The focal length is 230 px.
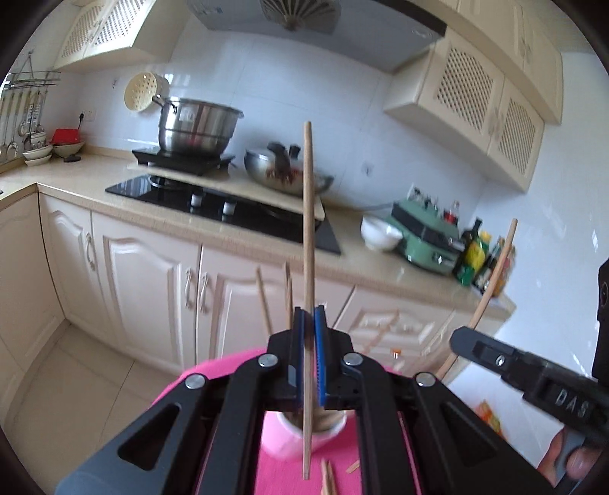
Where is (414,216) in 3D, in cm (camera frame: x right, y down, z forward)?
(38.6, -13.9, 76.9)

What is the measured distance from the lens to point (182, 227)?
0.502 m

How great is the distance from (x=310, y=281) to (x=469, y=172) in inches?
52.72

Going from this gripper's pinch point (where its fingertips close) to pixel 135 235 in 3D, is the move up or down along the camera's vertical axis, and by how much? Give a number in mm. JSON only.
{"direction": "up", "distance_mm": 88}

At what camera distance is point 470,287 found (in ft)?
2.694

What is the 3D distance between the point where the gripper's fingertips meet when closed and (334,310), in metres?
0.523

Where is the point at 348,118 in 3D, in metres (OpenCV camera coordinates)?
(0.185, -0.605, 0.903)

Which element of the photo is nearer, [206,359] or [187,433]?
[187,433]

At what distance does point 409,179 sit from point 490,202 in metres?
0.523

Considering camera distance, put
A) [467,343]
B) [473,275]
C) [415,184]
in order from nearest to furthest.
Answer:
[467,343]
[473,275]
[415,184]

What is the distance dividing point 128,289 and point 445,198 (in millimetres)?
1466

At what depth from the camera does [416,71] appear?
0.579 metres

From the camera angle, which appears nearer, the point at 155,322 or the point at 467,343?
the point at 467,343

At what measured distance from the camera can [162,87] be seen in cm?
76.0

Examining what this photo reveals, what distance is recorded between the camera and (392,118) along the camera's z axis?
897 millimetres

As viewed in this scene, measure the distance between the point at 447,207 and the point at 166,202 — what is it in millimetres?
1284

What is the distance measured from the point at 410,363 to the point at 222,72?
148.2 centimetres

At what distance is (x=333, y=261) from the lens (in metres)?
0.597

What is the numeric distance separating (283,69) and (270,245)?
819mm

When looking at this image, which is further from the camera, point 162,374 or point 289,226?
point 162,374

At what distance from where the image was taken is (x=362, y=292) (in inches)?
23.98

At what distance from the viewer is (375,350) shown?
0.731 metres

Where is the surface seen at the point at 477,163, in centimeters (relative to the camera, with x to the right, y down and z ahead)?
(84.6, -45.1, 86.1)

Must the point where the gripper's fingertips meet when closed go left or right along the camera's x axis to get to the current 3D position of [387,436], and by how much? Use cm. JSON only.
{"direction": "right", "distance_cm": 2.1}

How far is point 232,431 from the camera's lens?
4.4cm

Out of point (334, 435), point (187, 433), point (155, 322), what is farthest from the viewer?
point (155, 322)

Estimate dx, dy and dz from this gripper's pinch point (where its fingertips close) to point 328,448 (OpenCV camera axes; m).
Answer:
(0.032, 0.240, 0.117)
